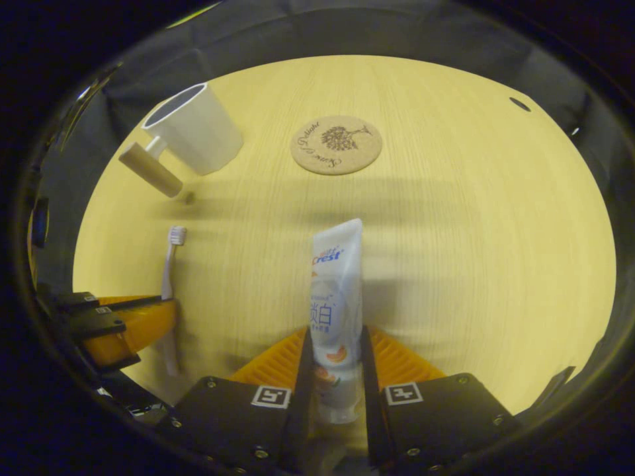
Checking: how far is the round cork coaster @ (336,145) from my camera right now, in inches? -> 8.1 inches
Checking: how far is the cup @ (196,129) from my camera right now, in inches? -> 6.0 inches
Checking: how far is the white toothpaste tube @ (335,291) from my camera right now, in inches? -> 5.0 inches
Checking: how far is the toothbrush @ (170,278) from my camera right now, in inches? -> 7.3 inches
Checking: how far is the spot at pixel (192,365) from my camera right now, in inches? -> 6.0 inches
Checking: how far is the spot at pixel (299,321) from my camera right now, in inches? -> 6.1 inches
